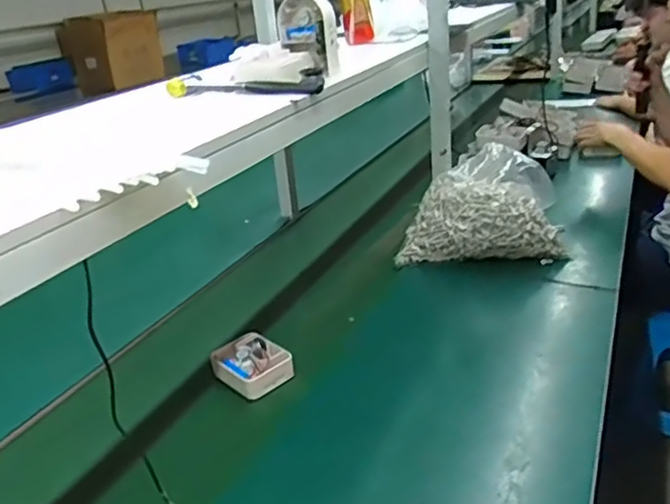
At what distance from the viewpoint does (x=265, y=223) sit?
160.4cm

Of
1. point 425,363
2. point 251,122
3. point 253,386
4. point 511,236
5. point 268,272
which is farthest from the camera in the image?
point 268,272

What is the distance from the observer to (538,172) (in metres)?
1.313

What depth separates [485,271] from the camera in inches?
52.16

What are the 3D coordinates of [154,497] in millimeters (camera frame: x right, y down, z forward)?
(-224, 304, 762)

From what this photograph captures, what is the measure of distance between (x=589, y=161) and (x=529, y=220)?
652 millimetres

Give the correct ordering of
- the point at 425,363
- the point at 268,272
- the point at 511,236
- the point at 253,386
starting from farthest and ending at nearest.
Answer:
the point at 268,272
the point at 511,236
the point at 425,363
the point at 253,386

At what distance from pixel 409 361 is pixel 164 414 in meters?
0.446

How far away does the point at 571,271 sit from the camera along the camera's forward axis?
50.87 inches

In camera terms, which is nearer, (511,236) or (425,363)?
(425,363)

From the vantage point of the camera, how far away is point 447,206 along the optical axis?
4.221 feet

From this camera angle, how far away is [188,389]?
3.331ft

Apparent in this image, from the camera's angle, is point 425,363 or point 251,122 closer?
point 251,122

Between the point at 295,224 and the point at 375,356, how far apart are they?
0.606 m

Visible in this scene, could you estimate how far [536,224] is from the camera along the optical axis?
1.265 m

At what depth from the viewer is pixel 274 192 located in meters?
1.621

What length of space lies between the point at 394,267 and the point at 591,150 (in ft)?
2.435

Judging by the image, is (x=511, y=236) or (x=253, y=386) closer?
(x=253, y=386)

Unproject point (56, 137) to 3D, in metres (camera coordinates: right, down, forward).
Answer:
(-0.412, -0.168, 0.907)

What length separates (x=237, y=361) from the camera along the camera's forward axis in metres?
1.051

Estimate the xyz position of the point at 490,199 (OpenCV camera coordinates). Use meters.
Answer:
(0.319, -0.108, 1.260)

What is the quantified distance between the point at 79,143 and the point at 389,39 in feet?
2.494

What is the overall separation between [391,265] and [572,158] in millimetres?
810
